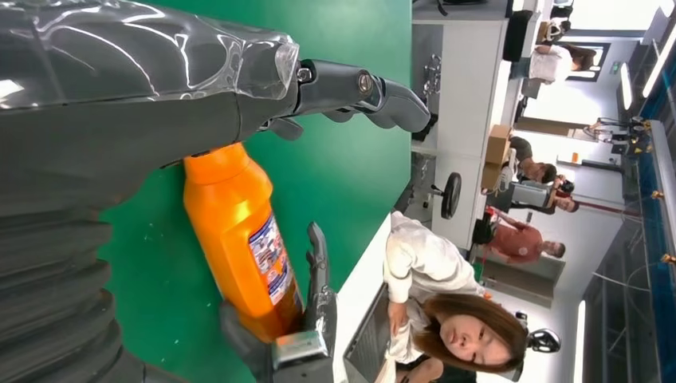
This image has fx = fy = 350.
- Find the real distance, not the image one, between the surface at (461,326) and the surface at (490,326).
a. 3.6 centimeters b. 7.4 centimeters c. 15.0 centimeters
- b. 7.4 centimeters
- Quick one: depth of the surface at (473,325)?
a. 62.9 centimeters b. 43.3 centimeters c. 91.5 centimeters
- c. 91.5 centimeters
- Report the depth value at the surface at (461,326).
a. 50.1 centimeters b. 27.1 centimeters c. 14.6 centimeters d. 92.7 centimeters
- d. 92.7 centimeters
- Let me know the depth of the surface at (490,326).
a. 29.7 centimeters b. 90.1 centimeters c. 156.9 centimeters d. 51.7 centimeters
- b. 90.1 centimeters
